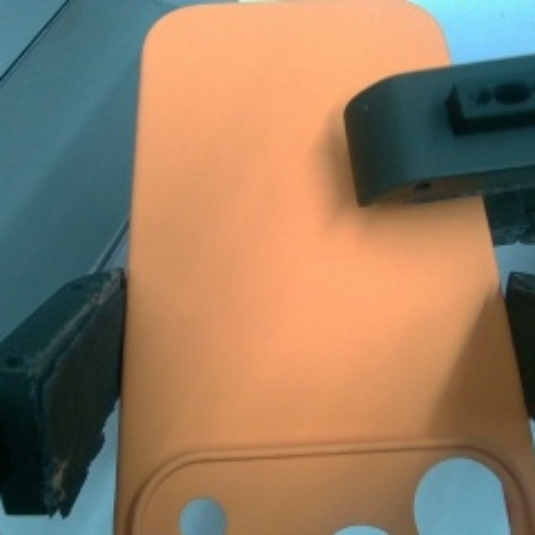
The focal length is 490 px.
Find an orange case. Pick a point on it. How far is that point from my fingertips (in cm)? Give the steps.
Where the fingertips would meet: pixel (313, 299), depth ~ 11.4 cm
Orange case: pixel (322, 373), depth ~ 8.3 cm
Ahead = object depth - fingertip depth = 8.3 - 11.4 = -3.1 cm
Right of the fingertips ~ -0.1 cm
Down from the fingertips ~ 1.1 cm
Total distance = sqrt(ahead**2 + right**2 + down**2) = sqrt((-3.1)**2 + (-0.1)**2 + 1.1**2) = 3.3 cm
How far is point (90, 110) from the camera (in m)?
0.212
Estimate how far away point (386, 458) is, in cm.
7.9
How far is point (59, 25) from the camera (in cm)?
22.7
